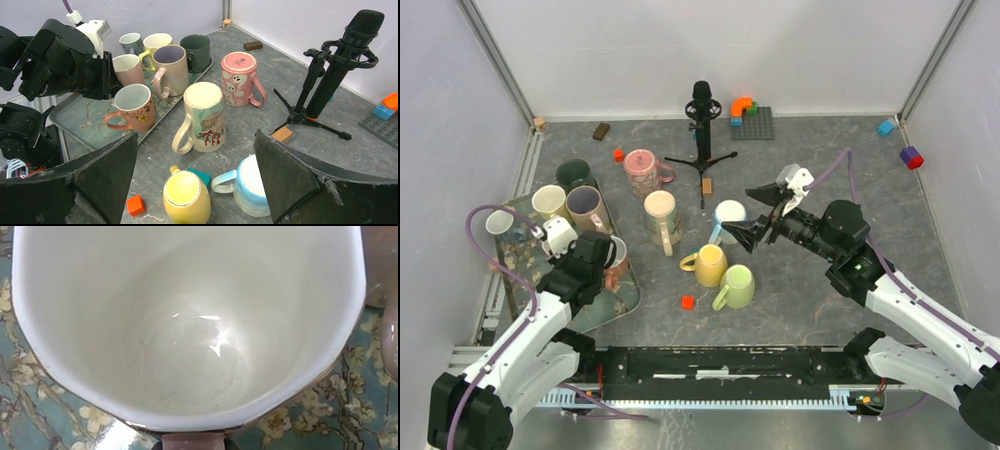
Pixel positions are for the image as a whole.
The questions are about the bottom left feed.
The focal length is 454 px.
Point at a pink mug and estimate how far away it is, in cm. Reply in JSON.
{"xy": [189, 279], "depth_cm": 15.2}
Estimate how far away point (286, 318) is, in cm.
13.5
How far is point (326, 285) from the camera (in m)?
0.11
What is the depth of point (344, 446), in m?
0.22
